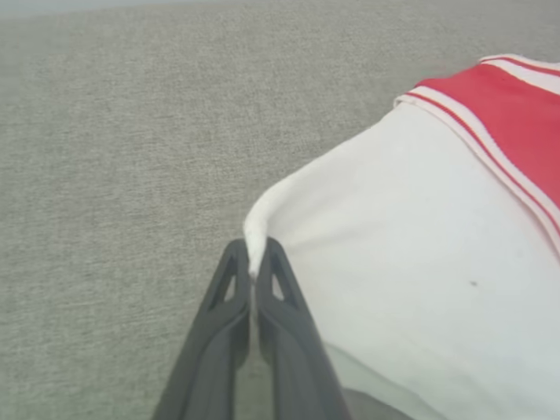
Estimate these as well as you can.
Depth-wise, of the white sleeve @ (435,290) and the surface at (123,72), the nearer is the white sleeve @ (435,290).
